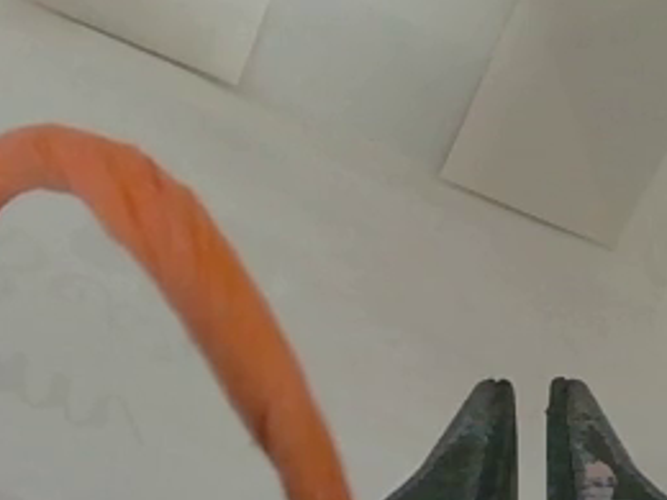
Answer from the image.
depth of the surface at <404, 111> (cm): 37
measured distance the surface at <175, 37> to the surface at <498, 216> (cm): 12
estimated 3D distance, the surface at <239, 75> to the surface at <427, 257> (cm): 8
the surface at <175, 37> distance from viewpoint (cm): 36
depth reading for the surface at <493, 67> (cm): 36
